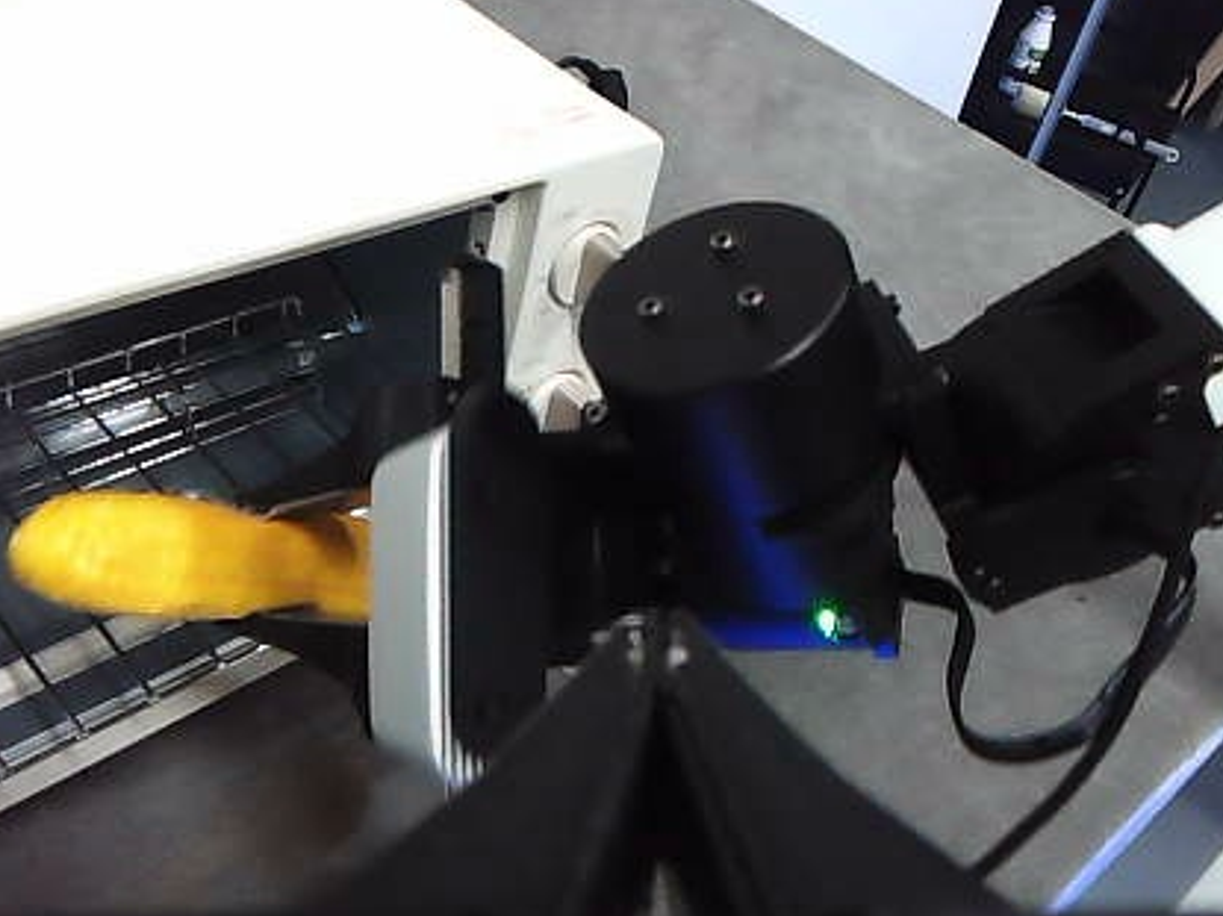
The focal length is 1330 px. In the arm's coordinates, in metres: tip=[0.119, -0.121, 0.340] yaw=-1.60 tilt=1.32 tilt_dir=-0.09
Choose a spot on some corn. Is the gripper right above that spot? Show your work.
Corn: at (160, 561)
Spot straight below the gripper: below the image
Gap right in the image ≈ -0.085 m
Gap up in the image ≈ 0.134 m
Image right, in the arm's axes = (cos(yaw), sin(yaw)) = (cos(-1.60), sin(-1.60)) = (-0.029, -1.000)
Image up, in the arm's axes = (-sin(yaw), cos(yaw)) = (1.000, -0.029)
Move = gap right × image right + gap up × image up = -0.085 × (-0.029, -1.000) + 0.134 × (1.000, -0.029) = (0.136, 0.081) m
Goal = tip + move = (0.119, -0.121) + (0.136, 0.081) = (0.255, -0.040) m
Distance to move = √(0.136² + 0.081²) = 0.158 m
Lined up (within 0.02 m)? 0.158 ≥ 0.02, so no
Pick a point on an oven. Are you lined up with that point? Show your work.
Oven: at (72, 63)
Spot straight below the gripper: below the image
Gap right in the image ≈ -0.181 m
Gap up in the image ≈ 0.358 m
Image right, in the arm's axes = (cos(yaw), sin(yaw)) = (cos(-1.60), sin(-1.60)) = (-0.029, -1.000)
Image up, in the arm's axes = (-sin(yaw), cos(yaw)) = (1.000, -0.029)
Move = gap right × image right + gap up × image up = -0.181 × (-0.029, -1.000) + 0.358 × (1.000, -0.029) = (0.363, 0.171) m
Goal = tip + move = (0.119, -0.121) + (0.363, 0.171) = (0.482, 0.050) m
Distance to move = √(0.363² + 0.171²) = 0.401 m
Lined up (within 0.02 m)? 0.401 ≥ 0.02, so no
